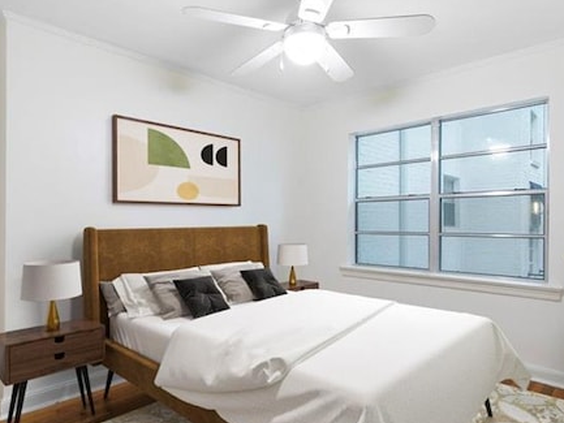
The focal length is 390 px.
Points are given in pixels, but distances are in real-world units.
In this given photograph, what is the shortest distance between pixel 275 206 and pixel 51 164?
2.50m

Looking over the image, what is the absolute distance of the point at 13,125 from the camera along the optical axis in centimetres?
266

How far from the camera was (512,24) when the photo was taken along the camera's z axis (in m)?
2.97

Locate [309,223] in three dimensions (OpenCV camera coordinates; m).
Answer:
(0.33, 0.15, 4.82)

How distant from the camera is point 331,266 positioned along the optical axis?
4609 mm

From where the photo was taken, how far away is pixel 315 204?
477 centimetres

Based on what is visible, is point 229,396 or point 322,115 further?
point 322,115

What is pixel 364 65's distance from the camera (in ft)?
12.0

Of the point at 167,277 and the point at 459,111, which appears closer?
the point at 167,277

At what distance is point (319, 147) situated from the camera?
4791mm

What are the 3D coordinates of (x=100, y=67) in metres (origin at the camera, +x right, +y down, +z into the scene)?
(-1.46, -1.16, 3.13)

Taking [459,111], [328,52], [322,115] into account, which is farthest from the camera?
[322,115]

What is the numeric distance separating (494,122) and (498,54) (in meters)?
0.59

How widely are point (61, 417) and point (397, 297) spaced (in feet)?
10.3

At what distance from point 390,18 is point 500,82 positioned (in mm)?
1931

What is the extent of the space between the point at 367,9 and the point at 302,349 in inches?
87.6

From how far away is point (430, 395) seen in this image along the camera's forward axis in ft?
5.54

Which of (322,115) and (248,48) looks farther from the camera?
(322,115)

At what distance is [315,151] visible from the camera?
190 inches

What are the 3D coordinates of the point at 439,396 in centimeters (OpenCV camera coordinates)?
(70, 82, 173)

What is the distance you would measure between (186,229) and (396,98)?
99.4 inches

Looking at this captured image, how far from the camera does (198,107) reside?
3841 millimetres

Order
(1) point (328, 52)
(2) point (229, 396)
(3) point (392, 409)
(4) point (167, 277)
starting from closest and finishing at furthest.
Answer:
(3) point (392, 409)
(2) point (229, 396)
(1) point (328, 52)
(4) point (167, 277)
